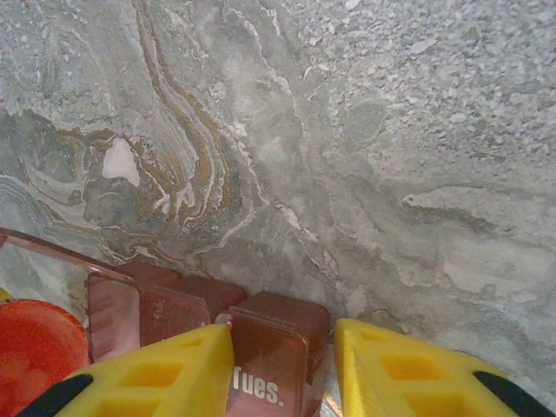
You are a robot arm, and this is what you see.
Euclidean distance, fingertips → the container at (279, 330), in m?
Roughly 0.006 m.
